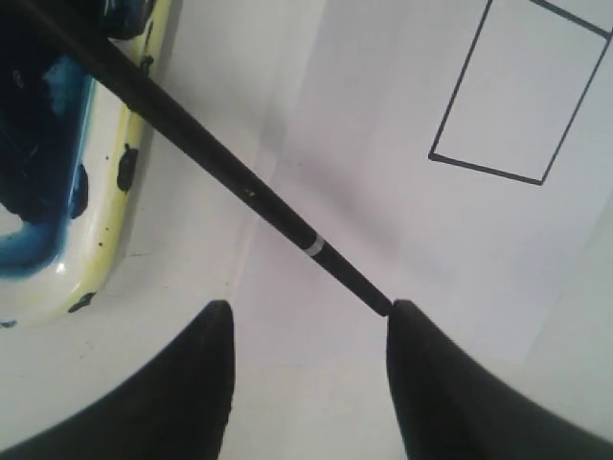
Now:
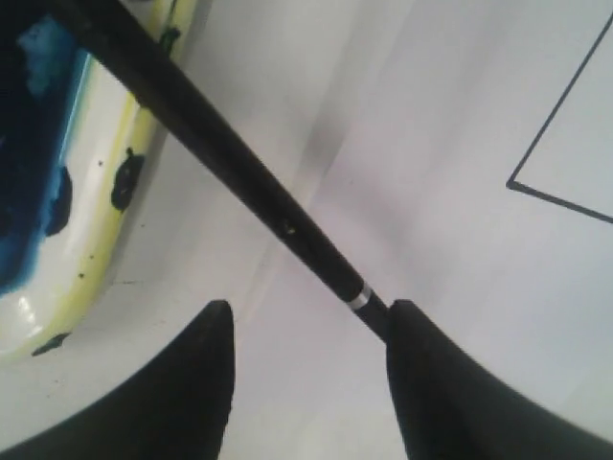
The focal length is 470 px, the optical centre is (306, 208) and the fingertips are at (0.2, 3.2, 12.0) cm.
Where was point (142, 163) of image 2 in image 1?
[137, 154]
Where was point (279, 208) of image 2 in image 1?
[241, 178]
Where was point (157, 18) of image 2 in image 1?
[136, 51]
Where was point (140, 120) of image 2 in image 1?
[132, 121]
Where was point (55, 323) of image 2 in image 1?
[84, 283]
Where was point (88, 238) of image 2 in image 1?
[103, 215]
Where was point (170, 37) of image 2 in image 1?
[147, 63]
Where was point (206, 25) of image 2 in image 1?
[172, 54]
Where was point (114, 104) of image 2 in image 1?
[113, 113]
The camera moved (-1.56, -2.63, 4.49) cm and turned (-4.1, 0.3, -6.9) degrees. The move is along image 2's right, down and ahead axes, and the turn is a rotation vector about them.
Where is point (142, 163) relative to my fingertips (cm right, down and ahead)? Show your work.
Same point in image 1: (137, 154)
Lens distortion: small
With the camera's turn undone = (137, 154) rotated by (4.1, -0.3, 6.9) degrees = (142, 99)
Shift in y = 99 - 163 = -64 px
Pixels from centre = 99 - 208 = -109 px
Depth = (focal length × move down - pixels from centre × move ahead) / shift = (470 × (-2.63) - (-109) × 4.49) / (-64) = (-1236.1 - (-489.41)) / (-64) = -746.69 / (-64) = 11.7 cm
Right of the camera = (x - centre x) × depth / focal length = (142 - 306) × 11.7 / 470 = -4.1 cm
Down from the camera = (y - centre y) × depth / focal length = (163 - 208) × 11.7 / 470 = -1.1 cm
From the fingertips = (right, down, depth) - fingertips = (-4.1, -1.1, 11.7) - (0.2, 3.2, 12.0) = (-4.3, -4.3, -0.3) cm
If I closed now, would that point be between the fingertips? no
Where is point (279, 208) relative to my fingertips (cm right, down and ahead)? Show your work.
Same point in image 1: (241, 178)
Lens distortion: small
With the camera's turn undone = (241, 178) rotated by (4.1, -0.3, 6.9) degrees = (244, 136)
Shift in y = 136 - 208 = -72 px
Pixels from centre = 136 - 208 = -72 px
Depth = (focal length × move down - pixels from centre × move ahead) / shift = (470 × (-2.63) - (-72) × 4.49) / (-72) = (-1236.1 - (-323.28)) / (-72) = -912.82 / (-72) = 12.7 cm
Right of the camera = (x - centre x) × depth / focal length = (279 - 306) × 12.7 / 470 = -0.7 cm
Down from the camera = (y - centre y) × depth / focal length = (208 - 208) × 12.7 / 470 = 0.0 cm
From the fingertips = (right, down, depth) - fingertips = (-0.7, 0.0, 12.7) - (0.2, 3.2, 12.0) = (-0.9, -3.2, 0.7) cm
If I closed now, would that point be between the fingertips? no
